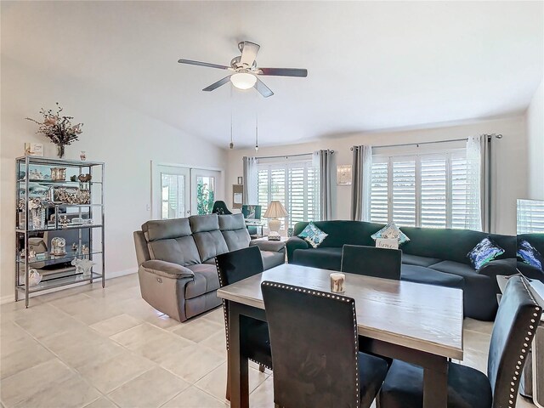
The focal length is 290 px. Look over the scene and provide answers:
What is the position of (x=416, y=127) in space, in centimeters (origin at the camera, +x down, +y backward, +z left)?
(-125, -474, -237)

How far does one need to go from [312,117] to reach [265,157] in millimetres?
2008

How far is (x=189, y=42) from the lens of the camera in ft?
10.1

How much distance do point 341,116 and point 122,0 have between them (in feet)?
10.6

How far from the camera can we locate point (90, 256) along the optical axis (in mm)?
4555

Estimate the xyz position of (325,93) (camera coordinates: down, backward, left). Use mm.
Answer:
(-1509, -3949, -740)

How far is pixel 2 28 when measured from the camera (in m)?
3.13

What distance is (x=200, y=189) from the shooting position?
6.48 meters

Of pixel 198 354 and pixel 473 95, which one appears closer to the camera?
pixel 198 354

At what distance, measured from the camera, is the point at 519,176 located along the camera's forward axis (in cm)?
406

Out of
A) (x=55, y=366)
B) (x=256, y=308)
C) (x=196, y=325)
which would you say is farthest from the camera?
(x=196, y=325)

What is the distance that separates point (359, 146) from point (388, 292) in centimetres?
386

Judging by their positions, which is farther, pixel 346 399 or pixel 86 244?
pixel 86 244

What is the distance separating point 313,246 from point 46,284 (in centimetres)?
391

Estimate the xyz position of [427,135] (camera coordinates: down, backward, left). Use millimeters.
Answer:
(-1126, -4742, -2553)

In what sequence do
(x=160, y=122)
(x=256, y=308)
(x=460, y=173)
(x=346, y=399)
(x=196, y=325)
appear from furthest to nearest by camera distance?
(x=160, y=122) → (x=460, y=173) → (x=196, y=325) → (x=256, y=308) → (x=346, y=399)

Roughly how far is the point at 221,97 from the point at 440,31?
2936mm

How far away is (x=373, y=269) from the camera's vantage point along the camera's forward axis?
2307mm

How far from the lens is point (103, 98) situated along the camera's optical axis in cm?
467

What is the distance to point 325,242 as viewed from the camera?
493 cm

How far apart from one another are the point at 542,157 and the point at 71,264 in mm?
6235

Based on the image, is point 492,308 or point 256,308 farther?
point 492,308

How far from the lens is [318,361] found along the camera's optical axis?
131 cm
